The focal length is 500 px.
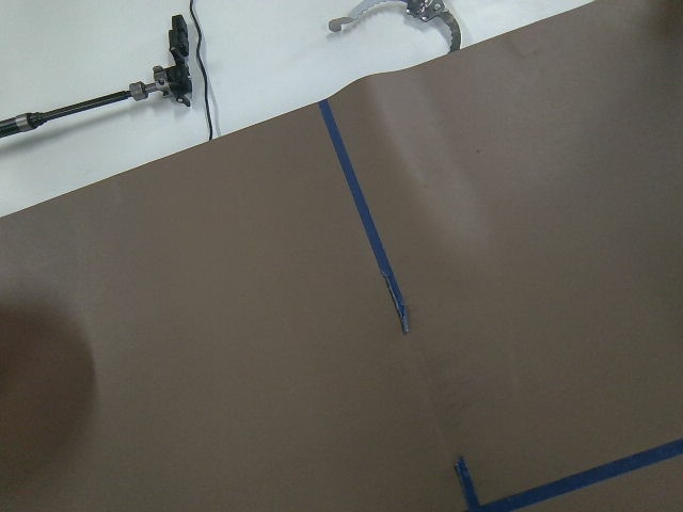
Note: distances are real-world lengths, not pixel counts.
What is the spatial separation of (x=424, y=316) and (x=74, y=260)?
1.146 feet

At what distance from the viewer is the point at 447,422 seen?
1.293 ft

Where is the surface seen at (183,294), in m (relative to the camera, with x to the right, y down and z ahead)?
(-0.149, 0.034, 0.466)

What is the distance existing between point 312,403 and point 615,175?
1.083ft

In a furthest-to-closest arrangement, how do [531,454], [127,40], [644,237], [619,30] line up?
[127,40]
[619,30]
[644,237]
[531,454]

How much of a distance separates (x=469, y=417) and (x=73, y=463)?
34.2cm

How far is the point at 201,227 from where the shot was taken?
486mm

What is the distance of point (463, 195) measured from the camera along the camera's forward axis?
453 mm

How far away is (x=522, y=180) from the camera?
1.472 ft

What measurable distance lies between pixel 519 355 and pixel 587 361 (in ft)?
0.170

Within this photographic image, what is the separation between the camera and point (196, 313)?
45.8 centimetres

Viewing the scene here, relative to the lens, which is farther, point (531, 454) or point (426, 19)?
point (426, 19)

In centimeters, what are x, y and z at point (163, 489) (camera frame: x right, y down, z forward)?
(-14.8, 19.2, 41.3)

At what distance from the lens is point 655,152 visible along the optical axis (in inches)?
17.21

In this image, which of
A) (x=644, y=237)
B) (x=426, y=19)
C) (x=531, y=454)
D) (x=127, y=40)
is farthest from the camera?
(x=127, y=40)

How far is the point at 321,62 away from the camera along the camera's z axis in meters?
0.635

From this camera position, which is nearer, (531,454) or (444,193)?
(531,454)

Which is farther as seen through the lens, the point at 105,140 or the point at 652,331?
the point at 105,140

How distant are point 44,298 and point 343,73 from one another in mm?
425

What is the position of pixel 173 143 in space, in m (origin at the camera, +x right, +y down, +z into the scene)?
(-0.213, -0.146, 0.628)

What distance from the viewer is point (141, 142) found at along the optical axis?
635mm

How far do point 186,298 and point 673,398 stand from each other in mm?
413

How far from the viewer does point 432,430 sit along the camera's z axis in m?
0.394
